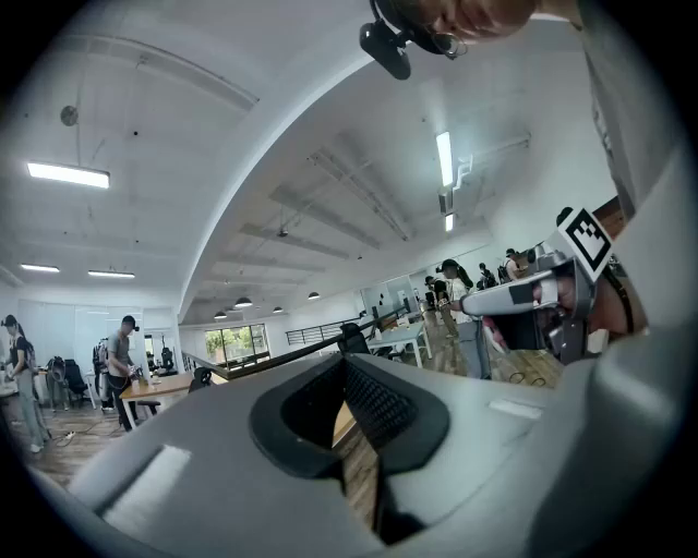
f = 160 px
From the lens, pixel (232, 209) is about 1169 millimeters away.
